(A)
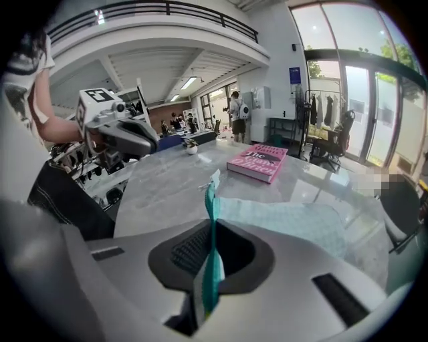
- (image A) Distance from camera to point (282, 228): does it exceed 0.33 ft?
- Yes
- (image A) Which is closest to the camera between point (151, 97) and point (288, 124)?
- Point (288, 124)
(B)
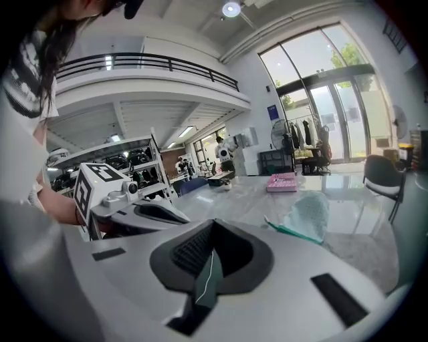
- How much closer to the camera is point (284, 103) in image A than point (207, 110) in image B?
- 3.3 ft
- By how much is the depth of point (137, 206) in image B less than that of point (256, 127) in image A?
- 8.9 ft
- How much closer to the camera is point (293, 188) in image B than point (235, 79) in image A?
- 8.7 ft
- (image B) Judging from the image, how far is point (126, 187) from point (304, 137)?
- About 11.5 ft
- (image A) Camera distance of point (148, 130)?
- About 0.5 ft
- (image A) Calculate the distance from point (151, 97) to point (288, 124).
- About 18.4 ft
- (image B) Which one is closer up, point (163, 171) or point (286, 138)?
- Point (163, 171)
